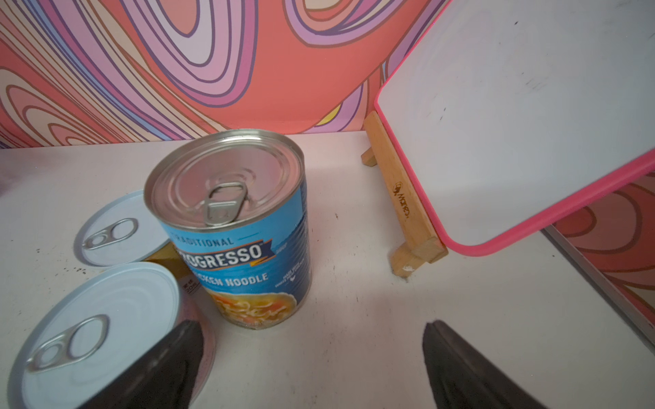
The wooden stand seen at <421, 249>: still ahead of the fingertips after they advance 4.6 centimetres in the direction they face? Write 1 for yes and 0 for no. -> 1
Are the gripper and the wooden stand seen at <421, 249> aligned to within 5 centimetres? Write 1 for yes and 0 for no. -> 0
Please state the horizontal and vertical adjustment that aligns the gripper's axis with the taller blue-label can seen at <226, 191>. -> Left by 5.0 centimetres; up by 3.8 centimetres
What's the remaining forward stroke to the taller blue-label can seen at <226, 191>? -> 5.1 centimetres
